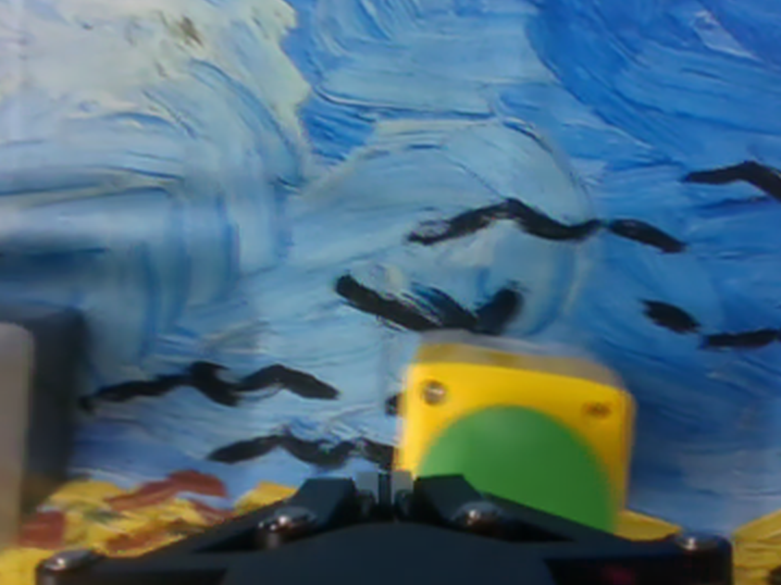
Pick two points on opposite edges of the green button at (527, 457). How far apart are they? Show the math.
Real size ~ 5.0 cm
Opposite edges: (443, 432), (607, 482)
Apparent size = sqrt((607 - 443)**2 + (482 - 432)**2) = 171 px
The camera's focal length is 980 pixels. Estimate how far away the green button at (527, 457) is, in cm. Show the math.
Distance = focal length * real size / apparent size = 980 * 5.0 / 171 = 28.7 cm
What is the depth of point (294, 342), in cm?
37.3
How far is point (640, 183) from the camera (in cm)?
36.1
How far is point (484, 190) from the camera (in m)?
0.36
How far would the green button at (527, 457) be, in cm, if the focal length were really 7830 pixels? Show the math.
Distance = focal length * real size / apparent size = 7830 * 5.0 / 171 = 228.9 cm
